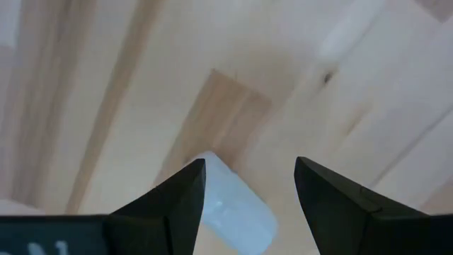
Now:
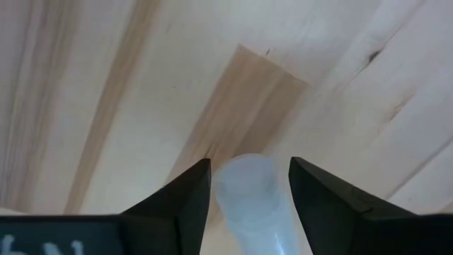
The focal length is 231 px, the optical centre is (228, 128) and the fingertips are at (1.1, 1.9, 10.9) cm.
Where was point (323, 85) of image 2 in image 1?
[286, 101]
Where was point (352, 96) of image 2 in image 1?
[313, 111]
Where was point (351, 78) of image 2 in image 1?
[311, 97]
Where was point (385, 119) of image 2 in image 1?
[345, 129]
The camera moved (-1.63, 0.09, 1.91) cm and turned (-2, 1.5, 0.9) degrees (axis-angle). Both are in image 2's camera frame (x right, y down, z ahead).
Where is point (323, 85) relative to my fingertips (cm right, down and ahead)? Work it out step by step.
Same point in image 1: (286, 101)
Lens distortion: small
With the camera's turn undone = (286, 101) rotated by (2, -1.5, -0.9) degrees = (279, 92)
Shift in x = 279 − 323 = -44 px
Pixels from centre = 279 − 228 = 51 px
Depth = (focal length × move right − pixels from centre × move ahead) ÷ shift = (231 × (-1.63) − 51 × 1.91) ÷ (-44) = (-376.53 − 97.41) ÷ (-44) = -473.94 ÷ (-44) = 10.8 cm
Right of the camera = (x − centre x) × depth ÷ focal length = (323 − 228) × 10.8 ÷ 231 = 4.4 cm
Down from the camera = (y − centre y) × depth ÷ focal length = (85 − 128) × 10.8 ÷ 231 = -2.0 cm
From the fingertips = (right, down, depth) − fingertips = (4.4, -2.0, 10.8) − (1.1, 1.9, 10.9) = (3.3, -3.9, -0.1) cm
Would closing now pinch that exact spot? no
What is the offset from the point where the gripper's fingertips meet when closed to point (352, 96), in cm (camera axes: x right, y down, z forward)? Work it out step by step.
Same point in image 1: (313, 111)
Lens distortion: small
With the camera's turn undone = (313, 111) rotated by (2, -1.5, -0.9) degrees = (306, 102)
Shift in x = 306 − 352 = -46 px
Pixels from centre = 306 − 228 = 78 px
Depth = (focal length × move right − pixels from centre × move ahead) ÷ shift = (231 × (-1.63) − 78 × 1.91) ÷ (-46) = (-376.53 − 148.98) ÷ (-46) = -525.51 ÷ (-46) = 11.4 cm
Right of the camera = (x − centre x) × depth ÷ focal length = (352 − 228) × 11.4 ÷ 231 = 6.1 cm
Down from the camera = (y − centre y) × depth ÷ focal length = (96 − 128) × 11.4 ÷ 231 = -1.6 cm
From the fingertips = (right, down, depth) − fingertips = (6.1, -1.6, 11.4) − (1.1, 1.9, 10.9) = (5.0, -3.5, 0.5) cm
Would closing now pinch that exact spot? no
